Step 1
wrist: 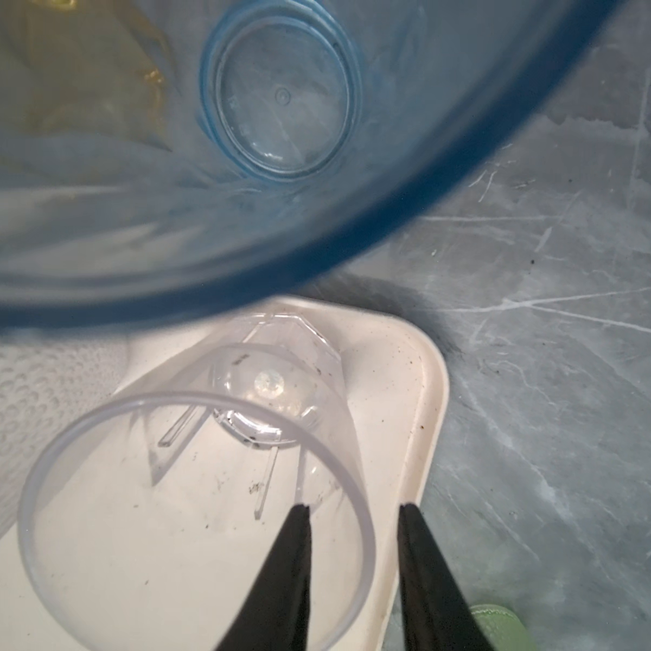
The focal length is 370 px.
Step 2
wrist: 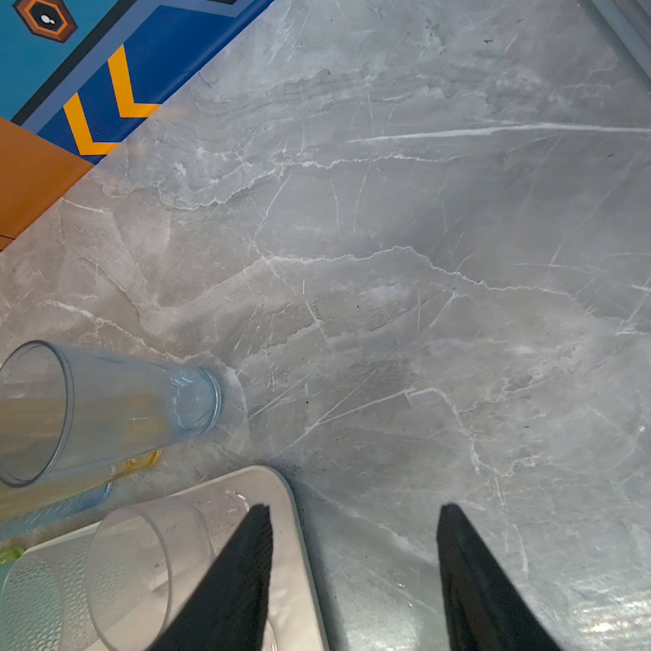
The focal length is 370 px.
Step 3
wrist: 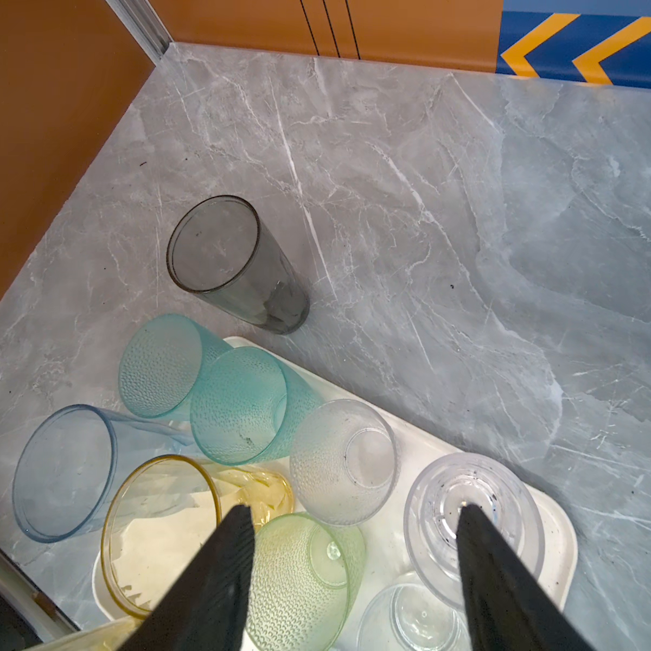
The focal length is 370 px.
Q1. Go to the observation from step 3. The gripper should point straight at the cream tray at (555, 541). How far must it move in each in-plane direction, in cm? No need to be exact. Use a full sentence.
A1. For the TCP to aim directly at the cream tray at (555, 541), the required in-plane correction is 16 cm to the right and 19 cm down.

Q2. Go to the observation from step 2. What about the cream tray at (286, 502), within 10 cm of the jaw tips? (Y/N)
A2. N

